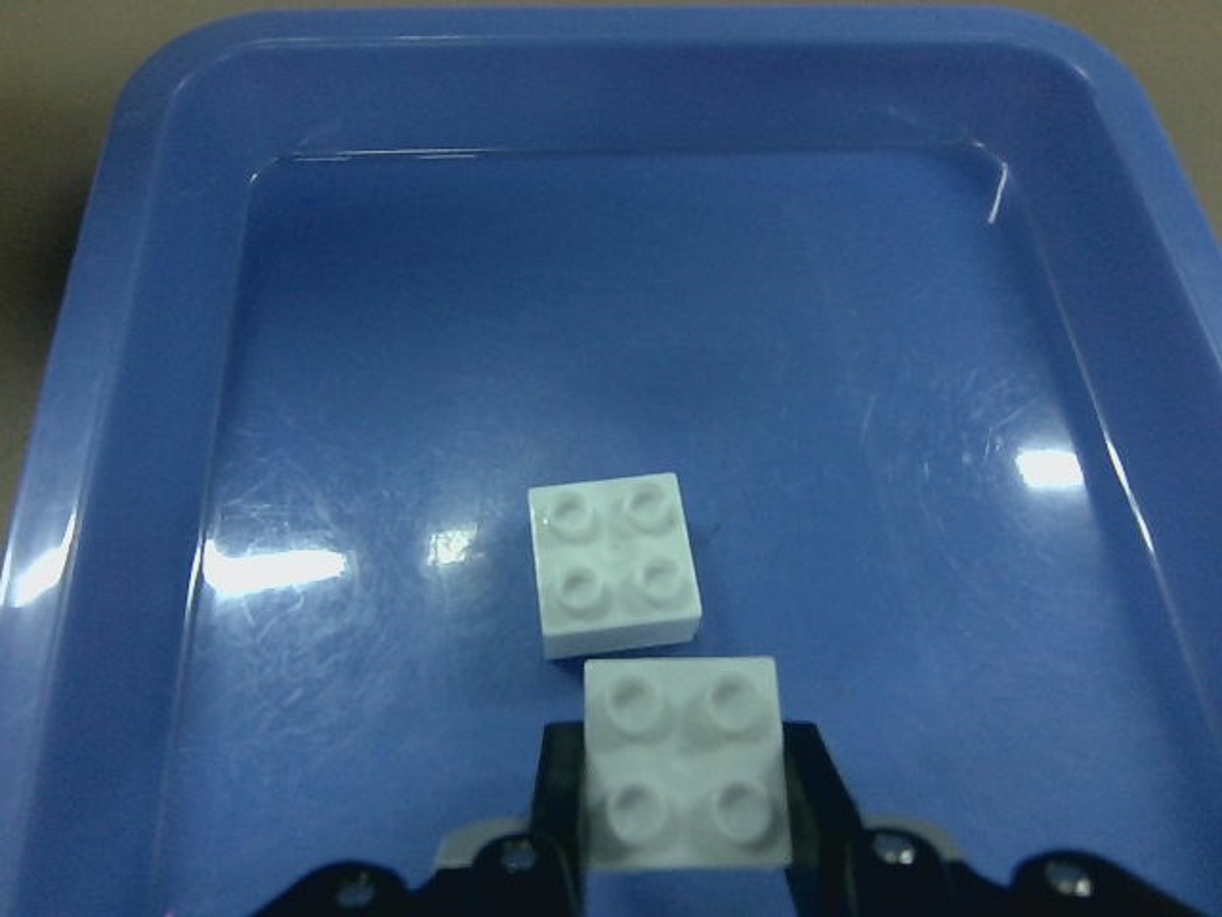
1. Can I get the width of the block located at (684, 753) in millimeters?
Roughly 31 millimeters
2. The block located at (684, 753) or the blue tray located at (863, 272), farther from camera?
The blue tray
